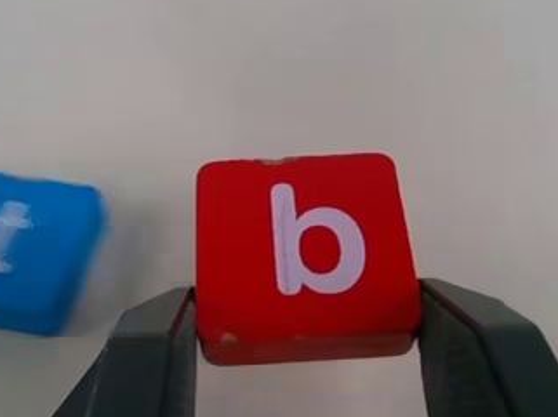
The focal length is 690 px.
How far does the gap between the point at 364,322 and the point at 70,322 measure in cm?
8.1

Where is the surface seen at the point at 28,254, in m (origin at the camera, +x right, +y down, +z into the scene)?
(-0.055, 0.010, 0.150)

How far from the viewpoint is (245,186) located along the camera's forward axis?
0.348ft

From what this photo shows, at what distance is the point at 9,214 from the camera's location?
0.16m

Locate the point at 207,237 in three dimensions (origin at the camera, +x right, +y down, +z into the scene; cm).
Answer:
(-1.1, 0.4, 10.1)

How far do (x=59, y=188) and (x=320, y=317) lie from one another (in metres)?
0.09

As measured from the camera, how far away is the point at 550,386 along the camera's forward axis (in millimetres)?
67

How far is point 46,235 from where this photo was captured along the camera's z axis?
0.15 metres

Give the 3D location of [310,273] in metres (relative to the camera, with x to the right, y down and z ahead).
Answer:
(0.004, 0.009, 0.098)

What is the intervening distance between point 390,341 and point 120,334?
0.04m

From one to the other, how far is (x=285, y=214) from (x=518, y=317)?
3.8 centimetres

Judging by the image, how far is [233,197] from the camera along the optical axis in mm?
105

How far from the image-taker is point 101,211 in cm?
16.1

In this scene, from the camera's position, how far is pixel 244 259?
0.10 metres

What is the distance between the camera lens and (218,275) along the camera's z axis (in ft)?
0.32

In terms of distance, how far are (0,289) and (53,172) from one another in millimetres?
45

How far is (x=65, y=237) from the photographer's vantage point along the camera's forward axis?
0.500ft

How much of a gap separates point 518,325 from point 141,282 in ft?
0.33
